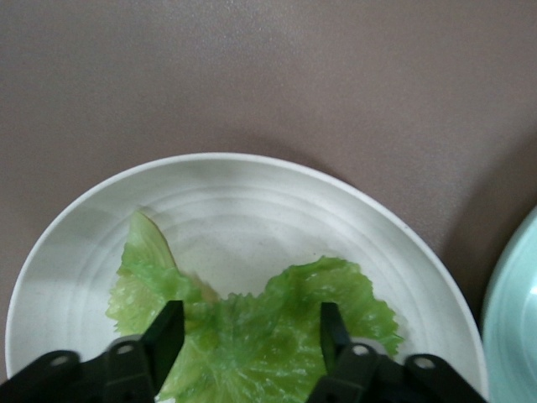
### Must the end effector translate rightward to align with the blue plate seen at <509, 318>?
Yes

